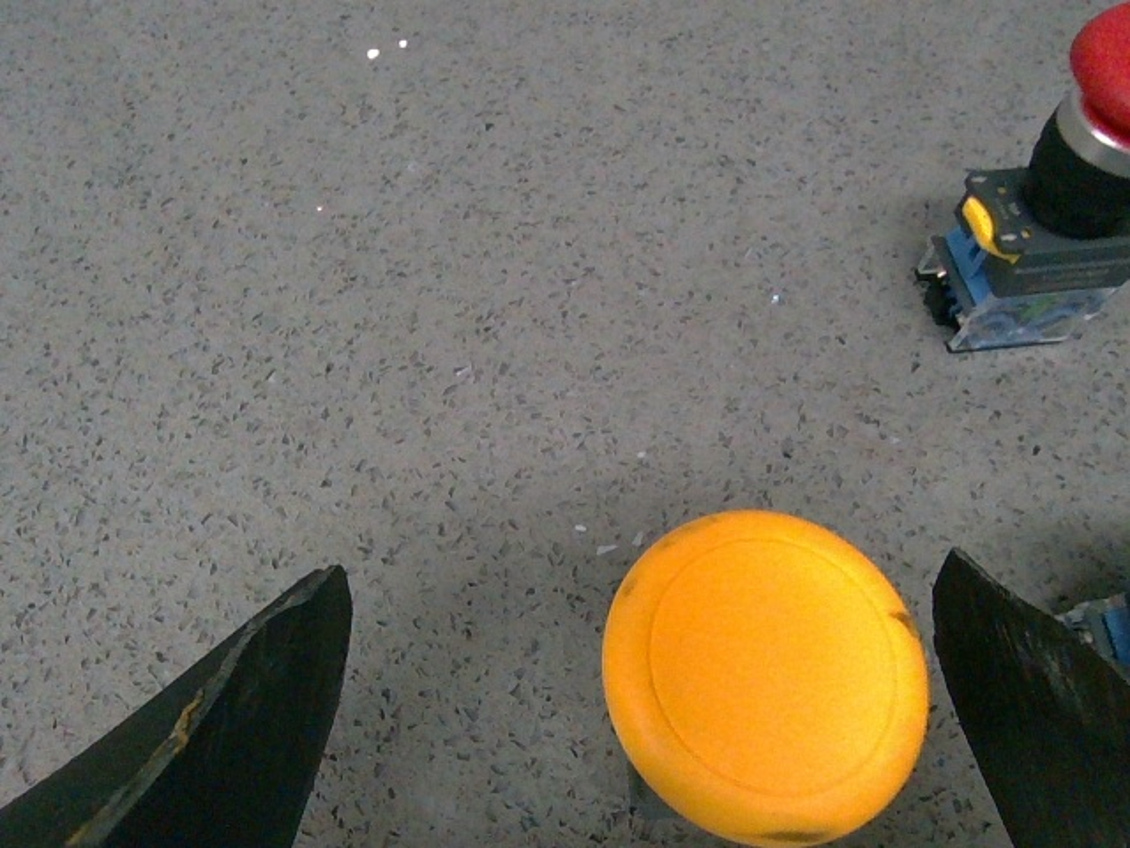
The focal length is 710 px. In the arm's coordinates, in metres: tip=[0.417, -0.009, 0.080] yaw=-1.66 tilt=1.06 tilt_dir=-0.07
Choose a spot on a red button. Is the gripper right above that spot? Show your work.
Red button: at (1100, 52)
Where the gripper would land: (626, 582)
Gap right in the picture ≈ 0.092 m
Gap up in the picture ≈ 0.100 m
Picture right, in the arm's axes = (cos(yaw), sin(yaw)) = (cos(-1.66), sin(-1.66)) = (-0.089, -0.996)
Picture up, in the arm's axes = (-sin(yaw), cos(yaw)) = (0.996, -0.089)
Move = gap right * picture right + gap up * picture up = 0.092 * (-0.089, -0.996) + 0.100 * (0.996, -0.089) = (0.091, -0.101) m
New position = tip + move = (0.417, -0.009) + (0.091, -0.101) = (0.508, -0.110) m
Distance to move = sqrt(0.091^2 + (-0.101)^2) = 0.136 m
Lined up (within 0.02 m)? 0.136 >= 0.02, so no
